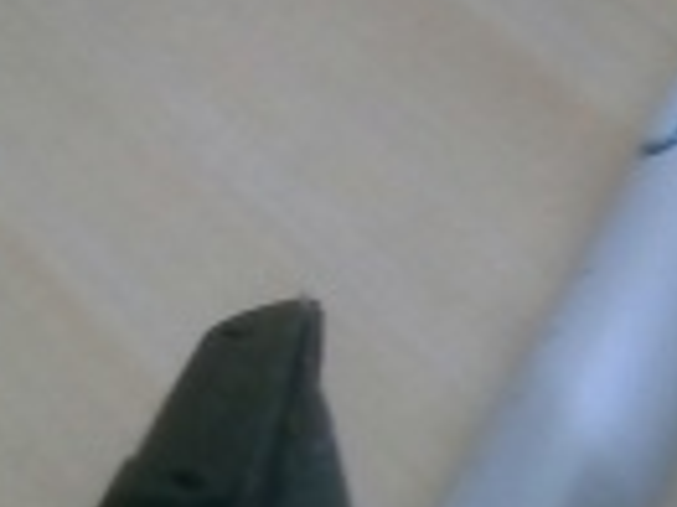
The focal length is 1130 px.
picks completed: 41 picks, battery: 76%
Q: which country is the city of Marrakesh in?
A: Morocco
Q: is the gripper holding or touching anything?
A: nothing that can be seen
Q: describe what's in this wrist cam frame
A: A blurry close-up of a dark gripper fingertip over a pale wood-look surface, with a smooth silvery-white rounded object running along the right side.
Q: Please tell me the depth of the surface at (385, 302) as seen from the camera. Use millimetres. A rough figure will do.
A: Its depth is about 173 millimetres.
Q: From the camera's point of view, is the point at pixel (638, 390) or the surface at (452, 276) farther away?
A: the surface at (452, 276)
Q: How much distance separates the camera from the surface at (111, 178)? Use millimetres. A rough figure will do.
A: Looks like 188 millimetres.
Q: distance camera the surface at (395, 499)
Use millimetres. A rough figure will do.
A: Around 159 millimetres.
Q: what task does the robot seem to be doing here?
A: It's hard to tell from one frame, but it may be reaching near the pale rounded object on the right.
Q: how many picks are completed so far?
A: 41 picks have been completed.
